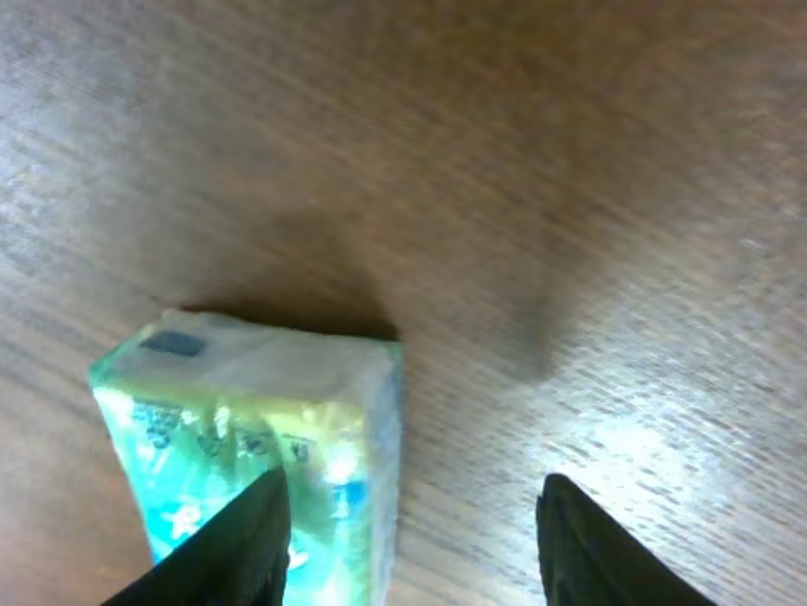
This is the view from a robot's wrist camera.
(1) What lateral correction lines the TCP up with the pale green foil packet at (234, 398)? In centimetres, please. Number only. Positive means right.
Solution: -2.9
